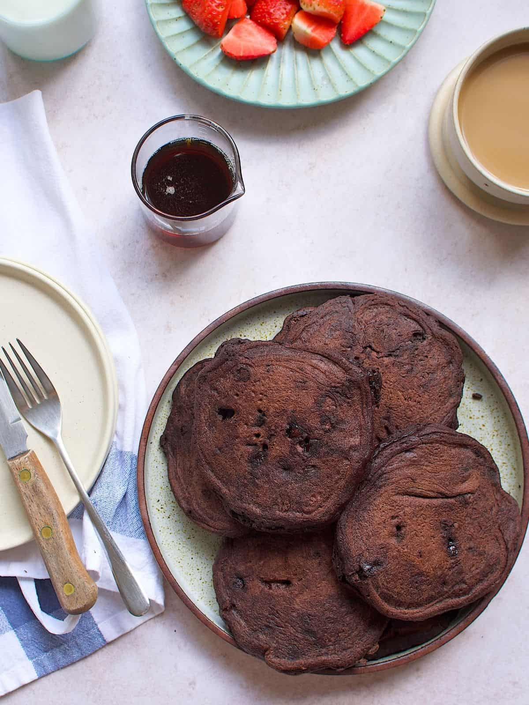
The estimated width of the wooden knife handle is 2.1 cm.
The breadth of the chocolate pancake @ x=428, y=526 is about 11.3 cm.
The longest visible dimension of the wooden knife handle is 10.4 cm.
